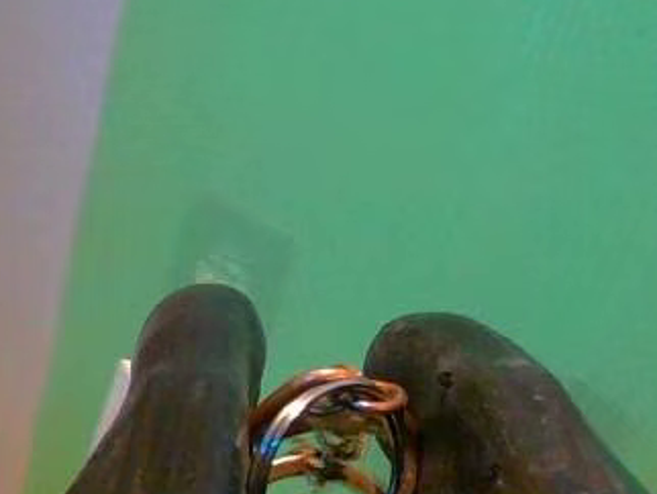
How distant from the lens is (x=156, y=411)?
69 millimetres

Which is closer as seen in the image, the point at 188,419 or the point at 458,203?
the point at 188,419

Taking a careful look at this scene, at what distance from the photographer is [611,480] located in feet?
0.220

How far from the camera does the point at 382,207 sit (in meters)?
0.211

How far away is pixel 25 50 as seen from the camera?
374 millimetres

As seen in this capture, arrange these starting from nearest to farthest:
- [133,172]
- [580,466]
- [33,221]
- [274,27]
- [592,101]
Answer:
[580,466], [592,101], [274,27], [133,172], [33,221]

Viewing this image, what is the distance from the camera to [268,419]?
87 millimetres

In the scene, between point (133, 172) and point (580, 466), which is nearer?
point (580, 466)

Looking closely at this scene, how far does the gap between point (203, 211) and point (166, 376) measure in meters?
0.194

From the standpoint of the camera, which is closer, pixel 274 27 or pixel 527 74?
pixel 527 74

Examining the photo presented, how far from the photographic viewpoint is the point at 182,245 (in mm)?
273

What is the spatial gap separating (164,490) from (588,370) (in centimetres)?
13.2

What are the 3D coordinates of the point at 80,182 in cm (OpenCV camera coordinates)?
(-10.2, -2.6, 33.2)

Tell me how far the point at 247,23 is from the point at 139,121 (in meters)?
0.068

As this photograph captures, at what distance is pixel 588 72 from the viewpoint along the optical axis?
175 millimetres

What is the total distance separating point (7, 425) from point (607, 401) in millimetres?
322

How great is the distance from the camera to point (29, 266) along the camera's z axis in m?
0.374

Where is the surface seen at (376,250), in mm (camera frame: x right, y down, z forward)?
(12, 1, 212)

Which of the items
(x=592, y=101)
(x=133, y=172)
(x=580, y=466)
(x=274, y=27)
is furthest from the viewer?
(x=133, y=172)

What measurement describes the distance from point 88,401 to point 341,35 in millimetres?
190

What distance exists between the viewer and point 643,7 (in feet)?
0.548

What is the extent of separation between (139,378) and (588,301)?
12.2cm

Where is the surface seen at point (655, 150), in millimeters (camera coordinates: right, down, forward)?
(63, -19, 166)
